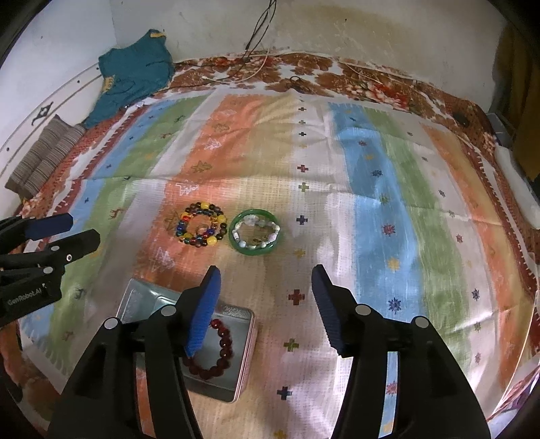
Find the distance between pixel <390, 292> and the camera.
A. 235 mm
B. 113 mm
A

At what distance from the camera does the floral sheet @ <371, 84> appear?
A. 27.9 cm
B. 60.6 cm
B

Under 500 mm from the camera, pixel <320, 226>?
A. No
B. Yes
B

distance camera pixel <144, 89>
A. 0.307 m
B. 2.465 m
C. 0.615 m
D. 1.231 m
C

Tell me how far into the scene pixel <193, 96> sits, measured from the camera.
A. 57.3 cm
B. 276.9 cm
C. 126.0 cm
A

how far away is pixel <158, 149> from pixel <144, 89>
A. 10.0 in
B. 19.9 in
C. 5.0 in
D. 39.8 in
B

